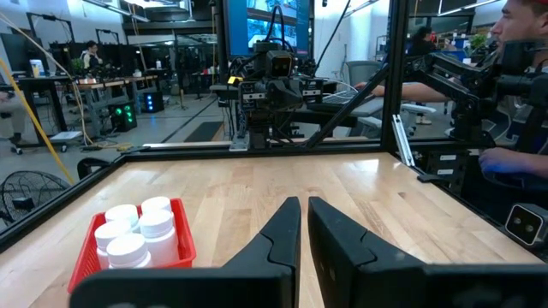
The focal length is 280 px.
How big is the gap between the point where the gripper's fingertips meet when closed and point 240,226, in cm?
34.6

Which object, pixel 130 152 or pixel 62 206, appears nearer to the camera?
pixel 62 206

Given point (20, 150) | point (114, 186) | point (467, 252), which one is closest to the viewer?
point (467, 252)

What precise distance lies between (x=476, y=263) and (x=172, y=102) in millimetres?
5148

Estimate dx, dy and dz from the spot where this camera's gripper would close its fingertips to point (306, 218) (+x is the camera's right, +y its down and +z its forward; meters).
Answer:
(0.038, 0.081, 0.343)

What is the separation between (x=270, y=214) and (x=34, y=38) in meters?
4.82

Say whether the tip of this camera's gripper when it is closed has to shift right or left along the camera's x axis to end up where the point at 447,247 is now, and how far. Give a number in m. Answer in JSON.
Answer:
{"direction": "right", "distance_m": 0.222}

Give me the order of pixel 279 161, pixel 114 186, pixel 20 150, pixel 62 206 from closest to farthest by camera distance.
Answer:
pixel 62 206 → pixel 114 186 → pixel 279 161 → pixel 20 150

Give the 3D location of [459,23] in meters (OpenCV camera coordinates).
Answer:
(2.729, -1.996, 4.088)

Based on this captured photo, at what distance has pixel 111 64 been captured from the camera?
13.280 feet

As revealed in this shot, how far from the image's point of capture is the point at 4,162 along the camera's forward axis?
3.15 metres

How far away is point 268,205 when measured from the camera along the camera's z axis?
19.61 inches

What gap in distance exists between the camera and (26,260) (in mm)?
369

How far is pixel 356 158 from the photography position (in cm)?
72.1

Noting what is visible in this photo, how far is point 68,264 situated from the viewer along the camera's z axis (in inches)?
14.10

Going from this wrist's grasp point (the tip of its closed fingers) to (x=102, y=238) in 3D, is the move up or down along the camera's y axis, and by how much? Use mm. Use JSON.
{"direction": "down", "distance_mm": 67}

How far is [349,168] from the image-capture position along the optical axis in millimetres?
656

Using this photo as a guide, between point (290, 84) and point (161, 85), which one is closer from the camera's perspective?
point (290, 84)

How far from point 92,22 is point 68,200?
487.5 centimetres

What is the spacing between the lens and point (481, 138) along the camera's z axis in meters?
0.78

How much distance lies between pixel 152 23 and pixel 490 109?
4958 mm

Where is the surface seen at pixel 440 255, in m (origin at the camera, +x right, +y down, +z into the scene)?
(0.214, 0.128, 0.357)

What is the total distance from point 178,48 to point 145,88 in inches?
34.14

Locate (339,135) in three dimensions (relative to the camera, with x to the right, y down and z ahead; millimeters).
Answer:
(241, -83, 1060)

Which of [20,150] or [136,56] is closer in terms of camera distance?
[20,150]

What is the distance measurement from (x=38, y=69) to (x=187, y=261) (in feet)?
14.63

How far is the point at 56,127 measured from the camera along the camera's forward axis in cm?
389.1
